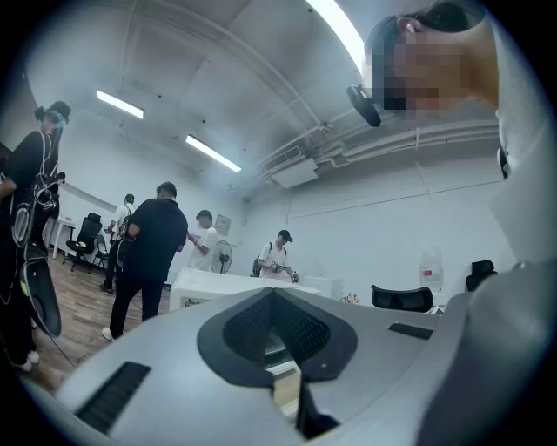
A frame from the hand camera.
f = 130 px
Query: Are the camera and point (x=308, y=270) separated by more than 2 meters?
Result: Yes.
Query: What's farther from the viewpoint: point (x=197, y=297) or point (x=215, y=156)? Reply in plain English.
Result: Point (x=215, y=156) is the farther one.
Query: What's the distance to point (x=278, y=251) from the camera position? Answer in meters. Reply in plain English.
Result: 2.02 meters, roughly.
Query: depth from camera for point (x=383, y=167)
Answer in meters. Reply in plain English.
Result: Estimated at 1.93 meters.
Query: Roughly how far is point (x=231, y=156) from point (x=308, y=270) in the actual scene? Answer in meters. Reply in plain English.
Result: The distance is about 3.20 meters.
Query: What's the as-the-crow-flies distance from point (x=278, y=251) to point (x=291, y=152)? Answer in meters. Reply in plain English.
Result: About 1.75 meters, straight-line.
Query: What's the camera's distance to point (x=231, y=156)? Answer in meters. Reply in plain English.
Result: Close to 3.02 meters.
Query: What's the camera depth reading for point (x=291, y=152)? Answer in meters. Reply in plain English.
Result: Roughly 2.21 meters.
